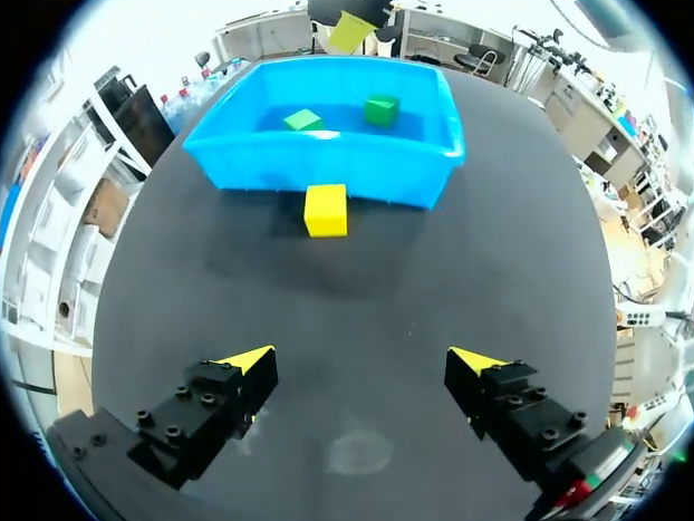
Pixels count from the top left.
Prompt: What depth does the camera see the point at (436, 231) at? Answer in centimetres. Digits only.
Response: 19.3

Prompt: If you measured from the camera, would the point at (264, 281) or the point at (329, 442) be closer?
Response: point at (329, 442)

Prompt: How much distance separates the camera from the point at (370, 220)? Answer in centimetres. Digits only.
Response: 19.9

Prompt: Tell me how far into the scene the point at (365, 250) sits, measured from the camera. Answer in centimetres. Digits only.
Response: 18.9

Prompt: How far from the point at (375, 182) is the point at (365, 250)? Answer in centimetres. Digits only.
Response: 5.5

Prompt: Check whether the distance from the camera to the point at (375, 182) exceeds 8 cm.
Response: yes

